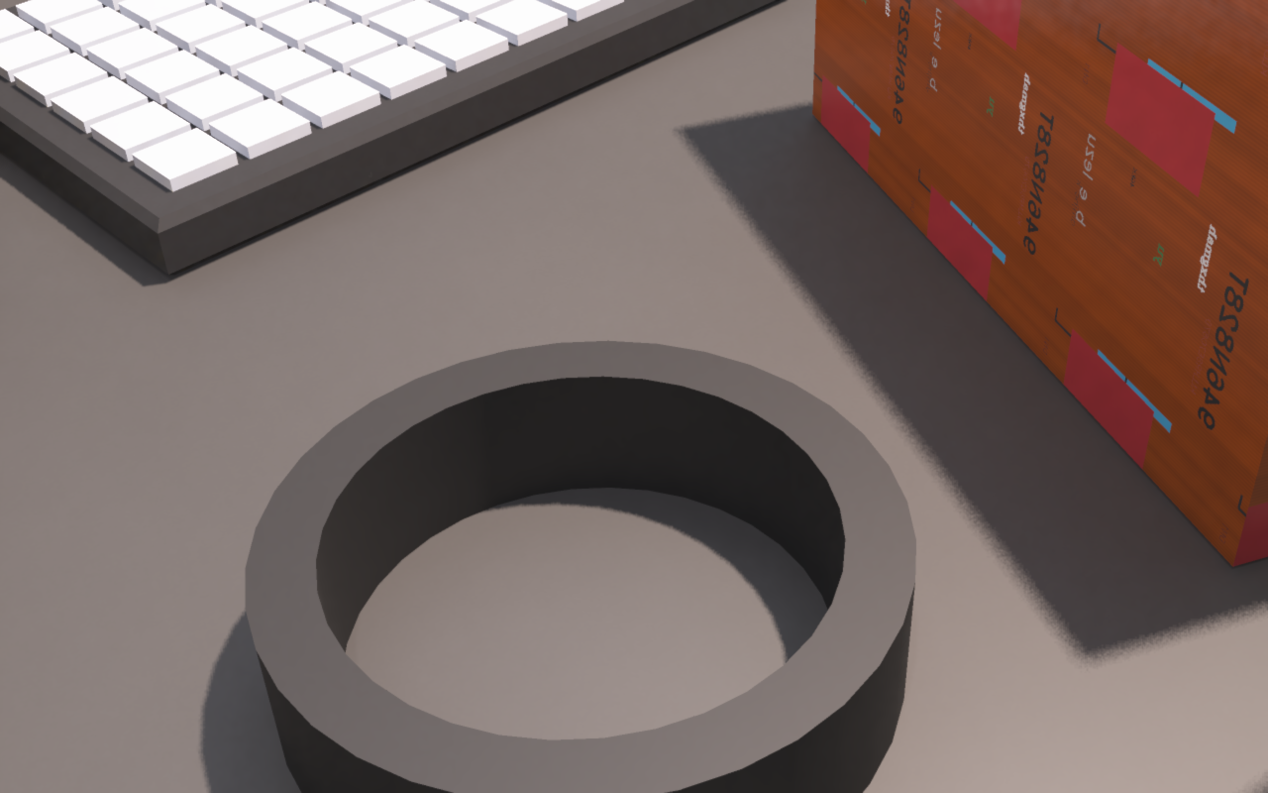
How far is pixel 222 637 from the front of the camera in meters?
0.247

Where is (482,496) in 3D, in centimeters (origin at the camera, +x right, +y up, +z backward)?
(-2.6, -1.7, -26.6)

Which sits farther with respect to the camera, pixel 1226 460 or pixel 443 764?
pixel 1226 460

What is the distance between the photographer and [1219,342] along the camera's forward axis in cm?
23.9

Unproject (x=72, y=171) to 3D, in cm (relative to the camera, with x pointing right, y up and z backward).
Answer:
(-12.3, 4.9, -34.4)

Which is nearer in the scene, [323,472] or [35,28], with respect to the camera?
[323,472]

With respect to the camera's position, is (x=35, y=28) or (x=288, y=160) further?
(x=35, y=28)

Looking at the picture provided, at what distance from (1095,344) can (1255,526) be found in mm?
45

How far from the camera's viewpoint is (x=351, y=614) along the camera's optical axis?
9.68 inches

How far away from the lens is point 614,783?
0.191 meters

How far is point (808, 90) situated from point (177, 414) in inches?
6.98

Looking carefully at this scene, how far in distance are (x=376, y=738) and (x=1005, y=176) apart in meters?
0.161

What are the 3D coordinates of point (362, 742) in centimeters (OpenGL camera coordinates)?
(-3.4, -4.4, -19.8)

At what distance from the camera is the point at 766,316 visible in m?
0.311

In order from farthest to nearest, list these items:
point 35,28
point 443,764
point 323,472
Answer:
point 35,28 > point 323,472 > point 443,764

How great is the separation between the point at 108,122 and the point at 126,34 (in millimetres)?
51

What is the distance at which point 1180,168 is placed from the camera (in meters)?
0.239

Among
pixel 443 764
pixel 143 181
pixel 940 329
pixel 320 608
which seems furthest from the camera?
pixel 143 181

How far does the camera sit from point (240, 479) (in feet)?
0.911

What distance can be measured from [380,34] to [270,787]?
21.5 cm

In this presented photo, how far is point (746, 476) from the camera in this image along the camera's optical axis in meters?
0.257

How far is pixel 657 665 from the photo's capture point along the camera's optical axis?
0.783ft

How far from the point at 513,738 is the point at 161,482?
4.29 inches
